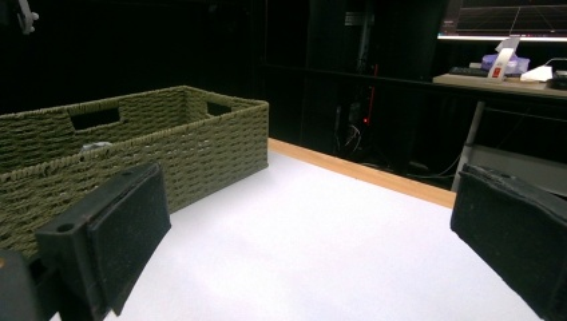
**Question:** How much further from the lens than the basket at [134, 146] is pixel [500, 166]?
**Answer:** About 40.1 in.

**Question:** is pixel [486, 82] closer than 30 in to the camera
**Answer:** No.

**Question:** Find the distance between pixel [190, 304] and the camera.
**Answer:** About 10.6 in.

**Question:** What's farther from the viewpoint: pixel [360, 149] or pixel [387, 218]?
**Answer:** Pixel [360, 149].

